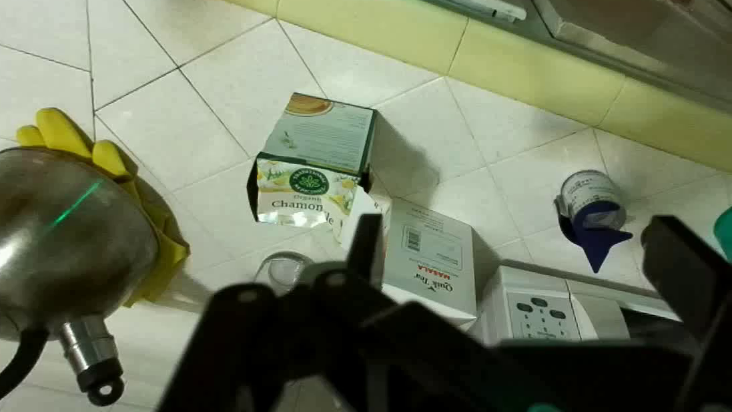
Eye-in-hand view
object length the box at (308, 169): 12 centimetres.
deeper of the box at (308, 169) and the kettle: The kettle.
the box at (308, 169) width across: 8 centimetres.
